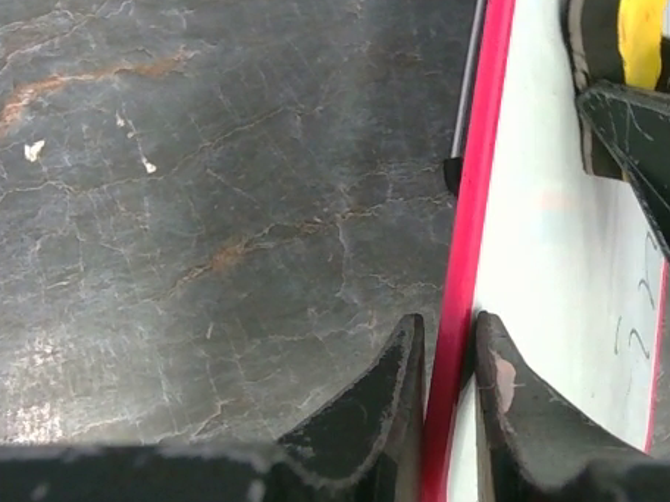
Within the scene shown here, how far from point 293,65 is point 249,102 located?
3.2 cm

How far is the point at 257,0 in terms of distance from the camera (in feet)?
1.145

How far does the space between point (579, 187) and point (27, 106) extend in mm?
250

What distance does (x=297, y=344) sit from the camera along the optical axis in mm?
342

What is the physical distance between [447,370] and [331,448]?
61 millimetres

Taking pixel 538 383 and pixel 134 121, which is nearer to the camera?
pixel 538 383

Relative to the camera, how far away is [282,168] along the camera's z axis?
0.346 m

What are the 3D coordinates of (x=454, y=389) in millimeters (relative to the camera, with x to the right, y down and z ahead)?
(25, 29, 133)

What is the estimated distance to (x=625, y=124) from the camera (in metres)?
0.181

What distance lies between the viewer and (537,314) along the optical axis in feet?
0.579

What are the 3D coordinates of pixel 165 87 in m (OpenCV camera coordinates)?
(-0.081, -0.081, 0.334)

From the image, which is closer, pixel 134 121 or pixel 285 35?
pixel 134 121

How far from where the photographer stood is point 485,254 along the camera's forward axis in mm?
141

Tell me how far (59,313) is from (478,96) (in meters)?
0.240

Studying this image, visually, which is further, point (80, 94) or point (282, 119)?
point (282, 119)

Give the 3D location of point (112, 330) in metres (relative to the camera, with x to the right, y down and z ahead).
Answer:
(-0.101, 0.037, 0.320)

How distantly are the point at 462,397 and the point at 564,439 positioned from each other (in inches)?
2.42

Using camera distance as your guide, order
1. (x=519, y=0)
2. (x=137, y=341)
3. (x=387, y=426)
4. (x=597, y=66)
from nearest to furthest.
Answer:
1. (x=387, y=426)
2. (x=519, y=0)
3. (x=597, y=66)
4. (x=137, y=341)

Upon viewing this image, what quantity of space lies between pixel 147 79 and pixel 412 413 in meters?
0.276

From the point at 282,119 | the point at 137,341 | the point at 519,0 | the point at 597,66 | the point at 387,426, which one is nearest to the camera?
the point at 387,426

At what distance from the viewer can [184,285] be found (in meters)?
0.329

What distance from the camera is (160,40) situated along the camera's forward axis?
335mm

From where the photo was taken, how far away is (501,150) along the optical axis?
0.480 ft
